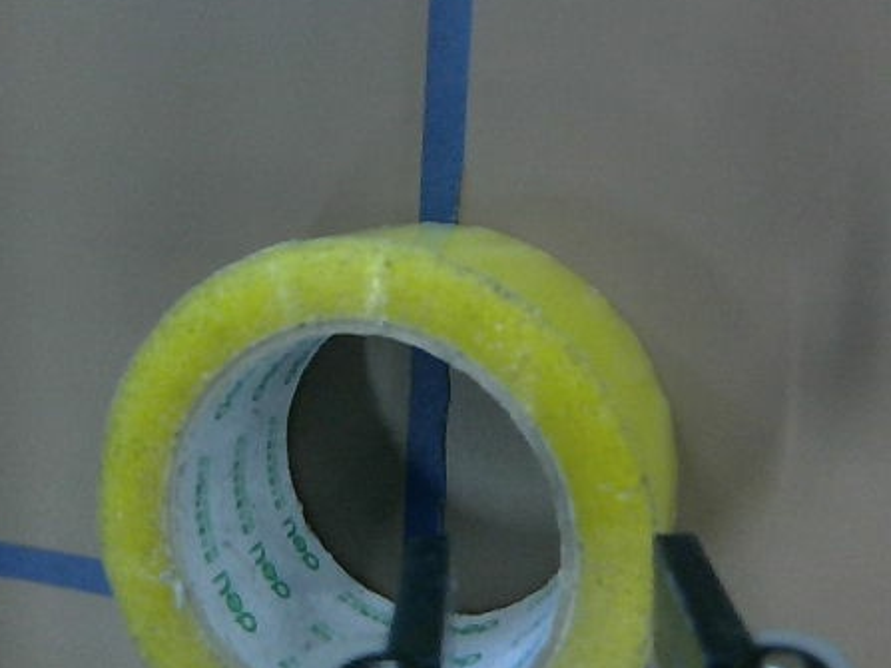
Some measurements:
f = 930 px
Aligning the TCP with the tape seen at (232, 591) requires a shift to the left.
Looking down the gripper's axis, the fingertips are behind the tape seen at (232, 591) by 0.029 m.
